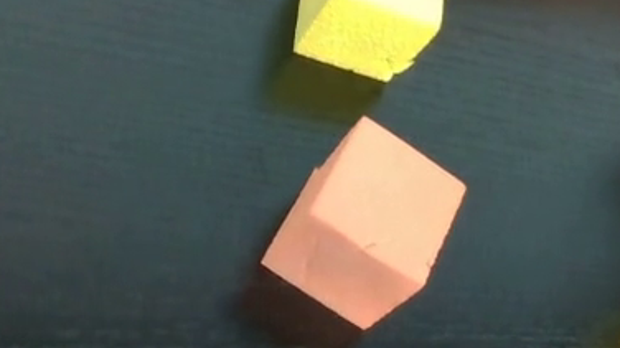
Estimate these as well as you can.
Not the length, the width: how wide is the pink block at column 363, row 233 (meters)?
about 0.04 m
Give me the range from the camera to the pink block at column 363, row 233. I need it in meters.
about 0.26 m
